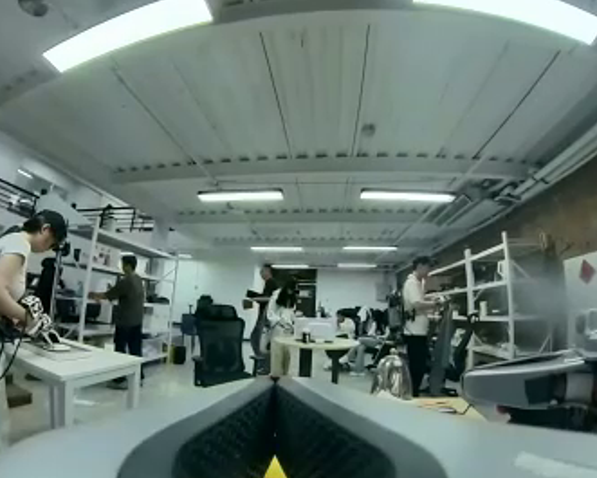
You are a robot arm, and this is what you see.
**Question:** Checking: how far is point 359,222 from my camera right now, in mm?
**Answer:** 4887 millimetres

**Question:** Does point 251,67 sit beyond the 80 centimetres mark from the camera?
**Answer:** Yes

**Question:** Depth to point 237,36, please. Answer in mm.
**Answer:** 1622 millimetres

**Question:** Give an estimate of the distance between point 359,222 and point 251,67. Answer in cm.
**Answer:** 347.8 centimetres

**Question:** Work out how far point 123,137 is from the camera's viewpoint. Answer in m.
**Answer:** 2.654 metres

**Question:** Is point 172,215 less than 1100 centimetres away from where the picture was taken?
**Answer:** Yes

